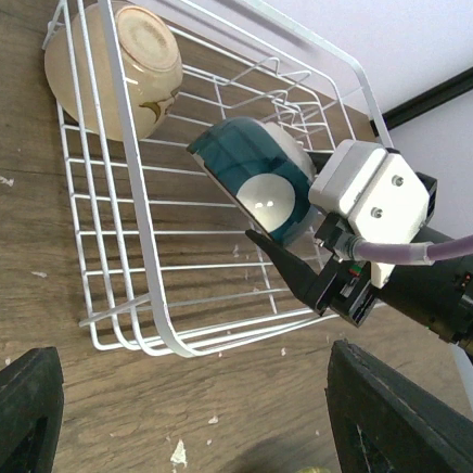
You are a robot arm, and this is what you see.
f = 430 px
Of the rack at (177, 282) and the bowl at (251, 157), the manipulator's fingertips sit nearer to the bowl.
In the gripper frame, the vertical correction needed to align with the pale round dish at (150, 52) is 48 mm up.
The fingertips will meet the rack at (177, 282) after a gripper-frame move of 13 mm left, 135 mm down and 238 mm forward.
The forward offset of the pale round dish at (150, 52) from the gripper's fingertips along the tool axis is 279 mm.
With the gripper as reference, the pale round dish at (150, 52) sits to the left.
